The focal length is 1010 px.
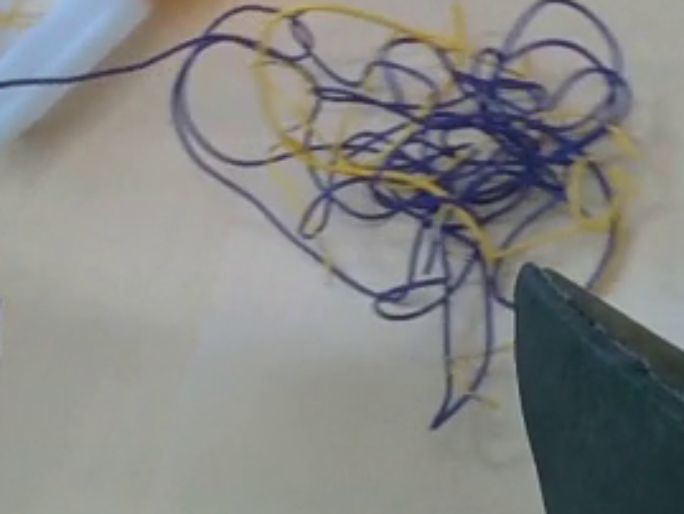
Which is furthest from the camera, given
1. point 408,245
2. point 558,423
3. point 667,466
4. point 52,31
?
point 52,31

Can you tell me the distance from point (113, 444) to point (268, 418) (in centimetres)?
7.5

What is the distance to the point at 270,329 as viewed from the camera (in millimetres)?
370

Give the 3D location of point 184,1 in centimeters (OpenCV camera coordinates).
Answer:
(-7.5, -12.2, 46.8)

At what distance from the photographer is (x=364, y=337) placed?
0.346m

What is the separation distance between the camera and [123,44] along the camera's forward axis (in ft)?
1.584

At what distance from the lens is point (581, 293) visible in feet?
0.442

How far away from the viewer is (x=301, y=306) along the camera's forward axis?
36.6 cm

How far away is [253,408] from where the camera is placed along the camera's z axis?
362 millimetres

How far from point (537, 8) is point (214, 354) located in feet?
0.567

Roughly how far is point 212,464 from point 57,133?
0.206m

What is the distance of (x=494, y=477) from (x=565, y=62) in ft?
0.453

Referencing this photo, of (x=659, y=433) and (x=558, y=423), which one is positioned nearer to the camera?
(x=659, y=433)

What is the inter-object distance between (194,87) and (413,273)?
155 mm

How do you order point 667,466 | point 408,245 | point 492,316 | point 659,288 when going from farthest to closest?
1. point 408,245
2. point 492,316
3. point 659,288
4. point 667,466

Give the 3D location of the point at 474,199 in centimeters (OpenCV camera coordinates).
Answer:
(4.4, -2.0, 33.9)

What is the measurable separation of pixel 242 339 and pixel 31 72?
0.585 feet

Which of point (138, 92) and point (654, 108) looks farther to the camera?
point (138, 92)

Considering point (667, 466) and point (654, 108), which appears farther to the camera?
point (654, 108)

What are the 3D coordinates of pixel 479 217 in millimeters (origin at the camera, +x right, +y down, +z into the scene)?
(45, -14, 337)

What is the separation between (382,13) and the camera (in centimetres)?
39.3

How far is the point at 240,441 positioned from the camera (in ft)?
1.181

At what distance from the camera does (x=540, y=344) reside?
13.8cm
